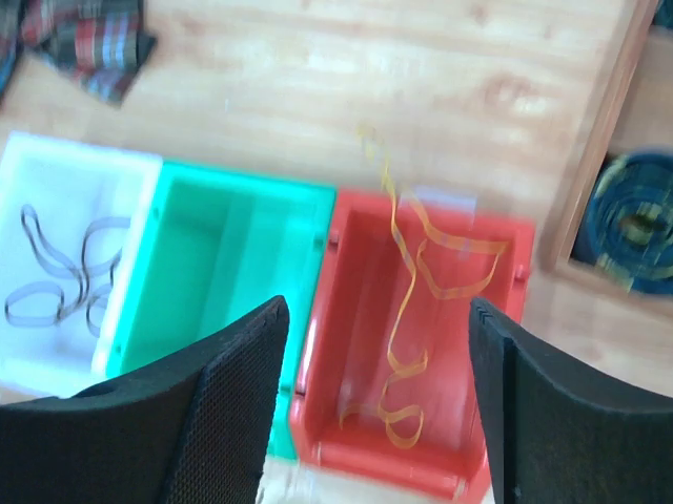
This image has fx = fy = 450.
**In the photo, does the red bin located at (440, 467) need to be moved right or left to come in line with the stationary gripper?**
left

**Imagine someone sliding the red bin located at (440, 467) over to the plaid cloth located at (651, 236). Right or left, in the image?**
right

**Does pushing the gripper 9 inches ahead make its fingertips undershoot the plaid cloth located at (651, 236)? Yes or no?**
no

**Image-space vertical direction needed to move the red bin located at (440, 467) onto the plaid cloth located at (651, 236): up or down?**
up

